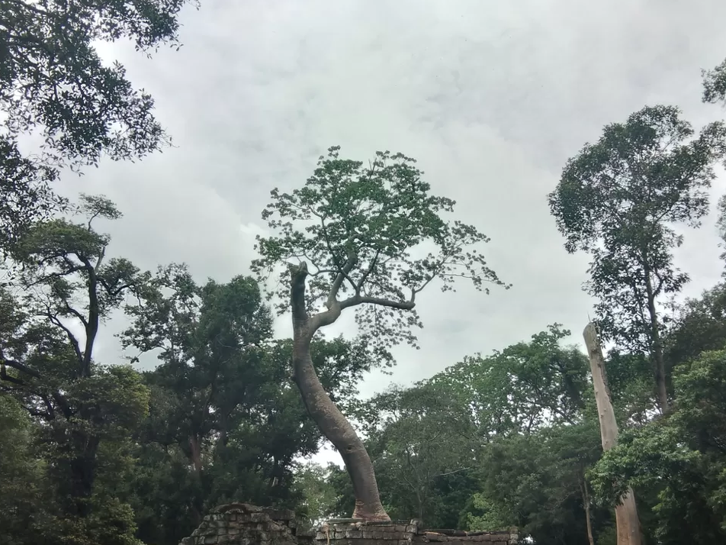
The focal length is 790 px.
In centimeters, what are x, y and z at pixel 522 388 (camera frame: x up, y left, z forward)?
(-641, -875, 4304)

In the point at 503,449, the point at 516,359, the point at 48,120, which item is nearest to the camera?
the point at 48,120

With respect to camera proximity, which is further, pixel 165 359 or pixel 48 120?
pixel 165 359

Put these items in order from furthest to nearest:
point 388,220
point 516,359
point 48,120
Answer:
point 516,359 > point 388,220 > point 48,120

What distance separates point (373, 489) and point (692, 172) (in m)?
13.3

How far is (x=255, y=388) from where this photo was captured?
33.1 meters

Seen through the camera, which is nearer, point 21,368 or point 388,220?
point 21,368

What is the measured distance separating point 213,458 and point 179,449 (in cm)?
213

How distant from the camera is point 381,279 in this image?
27389 millimetres

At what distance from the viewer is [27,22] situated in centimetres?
1127

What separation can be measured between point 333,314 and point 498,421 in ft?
67.0

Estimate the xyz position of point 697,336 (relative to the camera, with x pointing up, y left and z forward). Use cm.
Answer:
(-180, -942, 2206)

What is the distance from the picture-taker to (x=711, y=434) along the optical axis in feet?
54.0

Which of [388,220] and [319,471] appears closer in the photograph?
[388,220]

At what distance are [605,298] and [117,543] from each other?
15.3m

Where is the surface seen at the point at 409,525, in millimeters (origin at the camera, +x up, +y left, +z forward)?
(-6765, -1235, 20790)

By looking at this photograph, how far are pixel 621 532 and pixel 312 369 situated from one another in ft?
34.8

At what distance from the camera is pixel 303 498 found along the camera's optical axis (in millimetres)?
33477

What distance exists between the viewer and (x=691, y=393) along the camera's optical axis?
1651cm

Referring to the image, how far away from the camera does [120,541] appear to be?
19.3 metres

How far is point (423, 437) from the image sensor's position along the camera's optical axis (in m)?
33.7

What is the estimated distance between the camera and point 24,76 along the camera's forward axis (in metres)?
11.7

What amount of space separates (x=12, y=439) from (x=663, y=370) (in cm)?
1798
